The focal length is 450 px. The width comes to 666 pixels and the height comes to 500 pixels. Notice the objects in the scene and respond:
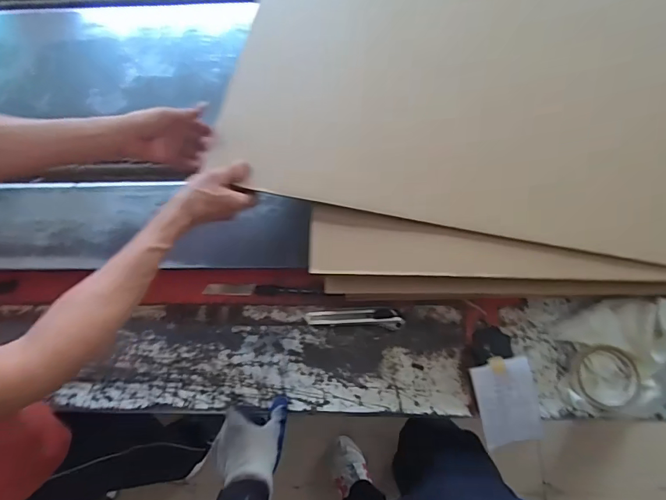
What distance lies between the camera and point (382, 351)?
2.063 ft

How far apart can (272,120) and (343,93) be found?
0.353 ft

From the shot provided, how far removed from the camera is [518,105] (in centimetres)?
54.8

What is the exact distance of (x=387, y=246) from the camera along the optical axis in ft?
2.079

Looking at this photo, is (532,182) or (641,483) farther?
(641,483)

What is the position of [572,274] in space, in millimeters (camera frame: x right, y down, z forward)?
(323, 33, 601)

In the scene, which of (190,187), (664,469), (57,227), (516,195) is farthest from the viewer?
(664,469)

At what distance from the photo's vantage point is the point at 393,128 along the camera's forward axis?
626 mm

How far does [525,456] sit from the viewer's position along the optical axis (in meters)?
1.098

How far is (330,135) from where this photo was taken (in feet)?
2.074

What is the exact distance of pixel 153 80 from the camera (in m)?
0.764

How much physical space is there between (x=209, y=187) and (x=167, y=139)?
4.28 inches

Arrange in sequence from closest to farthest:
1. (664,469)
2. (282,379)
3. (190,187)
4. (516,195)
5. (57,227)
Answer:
(190,187), (516,195), (282,379), (57,227), (664,469)

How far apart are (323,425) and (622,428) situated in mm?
711

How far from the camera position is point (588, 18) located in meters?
0.483

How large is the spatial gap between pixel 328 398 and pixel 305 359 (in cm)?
6.1

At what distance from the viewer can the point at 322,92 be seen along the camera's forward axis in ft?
2.057

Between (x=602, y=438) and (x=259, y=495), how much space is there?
915 millimetres

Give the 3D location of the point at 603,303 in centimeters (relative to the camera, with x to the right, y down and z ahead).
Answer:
(37.8, 7.4, 62.2)

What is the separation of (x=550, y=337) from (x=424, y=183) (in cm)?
27.9

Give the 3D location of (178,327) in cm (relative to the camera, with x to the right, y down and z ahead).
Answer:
(-22.1, 11.0, 63.8)

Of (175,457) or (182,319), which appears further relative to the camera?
(175,457)

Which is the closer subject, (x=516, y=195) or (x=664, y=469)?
(x=516, y=195)
